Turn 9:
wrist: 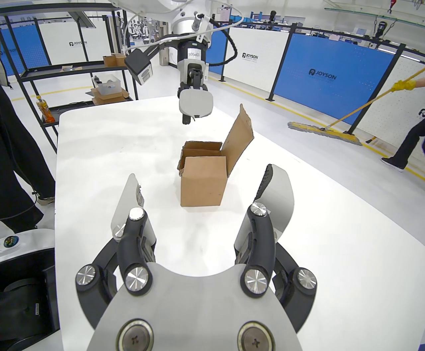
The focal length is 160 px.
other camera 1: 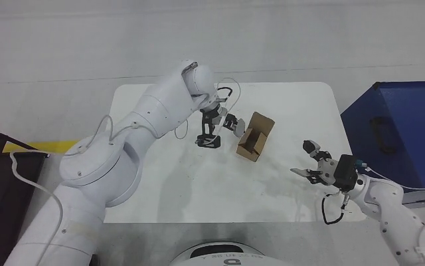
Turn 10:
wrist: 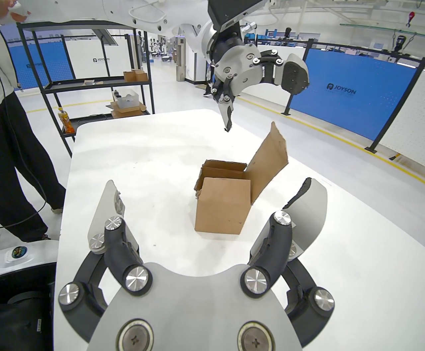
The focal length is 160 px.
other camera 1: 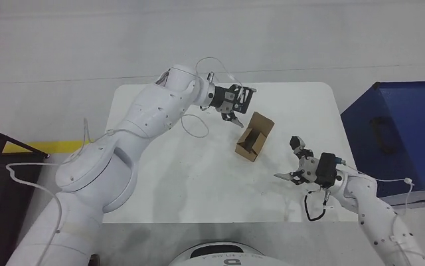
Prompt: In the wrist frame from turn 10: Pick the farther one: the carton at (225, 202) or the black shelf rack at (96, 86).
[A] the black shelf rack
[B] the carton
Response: A

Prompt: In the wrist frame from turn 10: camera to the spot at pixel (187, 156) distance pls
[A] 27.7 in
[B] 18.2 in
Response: B

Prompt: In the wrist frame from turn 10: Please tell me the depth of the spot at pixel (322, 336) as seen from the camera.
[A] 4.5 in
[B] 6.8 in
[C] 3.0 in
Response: B

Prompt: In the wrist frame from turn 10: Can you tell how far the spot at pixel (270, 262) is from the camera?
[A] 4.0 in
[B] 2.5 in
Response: B

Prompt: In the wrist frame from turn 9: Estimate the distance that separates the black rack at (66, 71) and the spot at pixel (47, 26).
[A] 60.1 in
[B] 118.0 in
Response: B

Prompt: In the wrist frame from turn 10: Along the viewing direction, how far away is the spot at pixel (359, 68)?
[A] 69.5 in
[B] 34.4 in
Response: A

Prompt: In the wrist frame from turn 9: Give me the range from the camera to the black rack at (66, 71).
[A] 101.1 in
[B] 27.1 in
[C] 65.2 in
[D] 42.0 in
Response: D

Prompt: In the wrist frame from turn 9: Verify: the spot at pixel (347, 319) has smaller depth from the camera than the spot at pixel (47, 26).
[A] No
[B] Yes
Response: B

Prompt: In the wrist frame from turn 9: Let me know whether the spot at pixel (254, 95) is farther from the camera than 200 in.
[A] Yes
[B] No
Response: B

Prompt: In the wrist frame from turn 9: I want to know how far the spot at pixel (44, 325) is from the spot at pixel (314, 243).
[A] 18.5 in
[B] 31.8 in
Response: B

